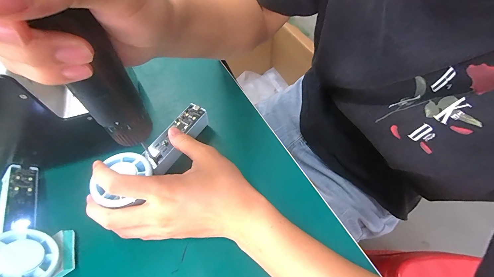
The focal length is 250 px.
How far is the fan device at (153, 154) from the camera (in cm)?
28.1
